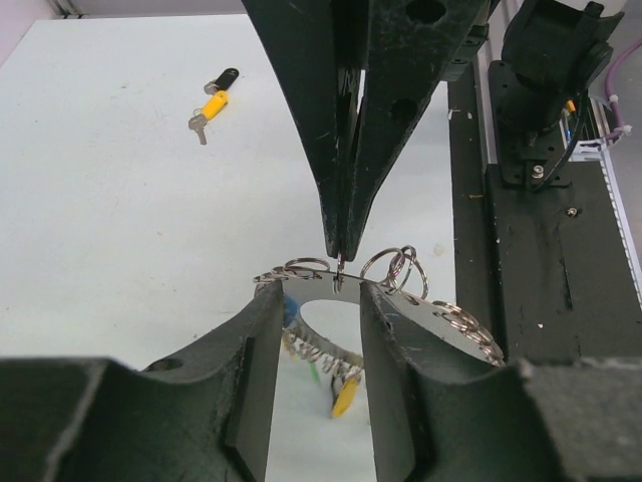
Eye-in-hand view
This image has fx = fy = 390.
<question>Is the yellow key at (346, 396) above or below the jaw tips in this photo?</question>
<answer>below</answer>
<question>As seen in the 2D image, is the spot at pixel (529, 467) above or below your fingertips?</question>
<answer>below</answer>
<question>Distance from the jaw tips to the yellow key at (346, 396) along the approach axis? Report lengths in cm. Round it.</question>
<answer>3</answer>
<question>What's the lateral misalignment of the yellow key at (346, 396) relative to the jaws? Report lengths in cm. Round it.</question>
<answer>right: 2</answer>
